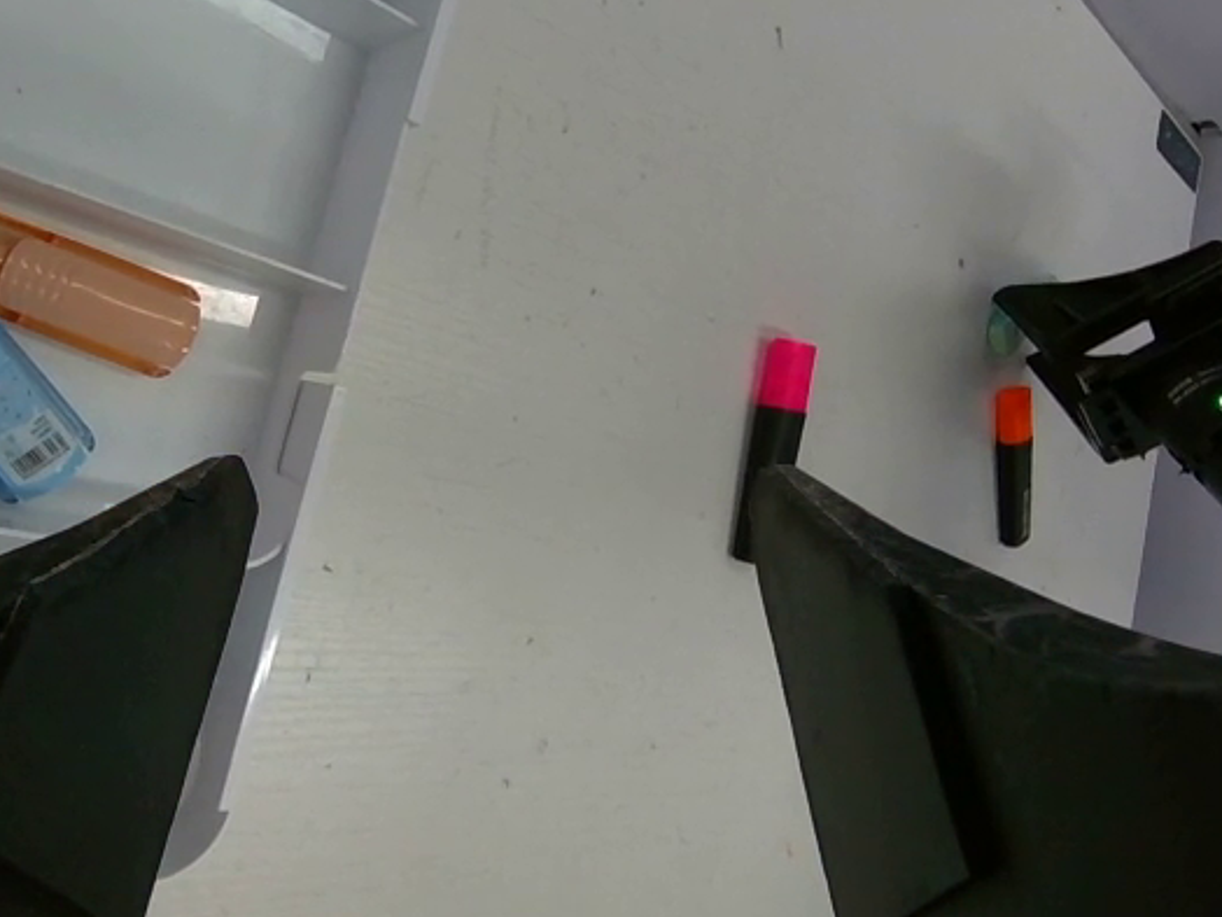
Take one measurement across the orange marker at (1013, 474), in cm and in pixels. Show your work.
Physical span ≈ 10.6 cm
Endpoints: (1013, 388), (1013, 547)
Apparent span = 547 − 388 = 159 px
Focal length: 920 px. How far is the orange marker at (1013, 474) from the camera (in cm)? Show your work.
Depth = focal length × physical span ÷ apparent span = 920 × 10.6 ÷ 159 = 61.3 cm
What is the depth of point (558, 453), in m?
0.36
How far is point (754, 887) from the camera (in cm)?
45.8
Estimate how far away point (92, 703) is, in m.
0.10
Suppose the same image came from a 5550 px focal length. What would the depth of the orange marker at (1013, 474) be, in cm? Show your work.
Depth = focal length × physical span ÷ apparent span = 5550 × 10.6 ÷ 159 = 370.0 cm
